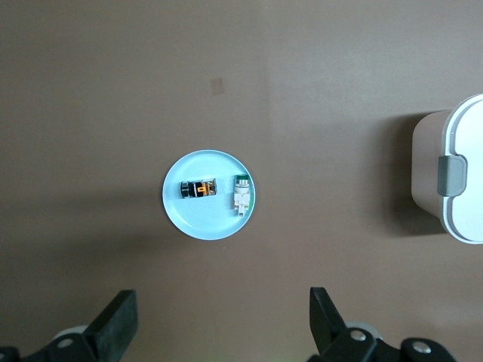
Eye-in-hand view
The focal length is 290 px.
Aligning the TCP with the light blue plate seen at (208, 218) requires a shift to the left.
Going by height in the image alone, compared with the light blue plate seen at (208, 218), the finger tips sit lower.
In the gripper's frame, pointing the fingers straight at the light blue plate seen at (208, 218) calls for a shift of 6.4 centimetres left and 4.8 centimetres down.
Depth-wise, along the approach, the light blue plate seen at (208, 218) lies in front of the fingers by 44.2 centimetres.
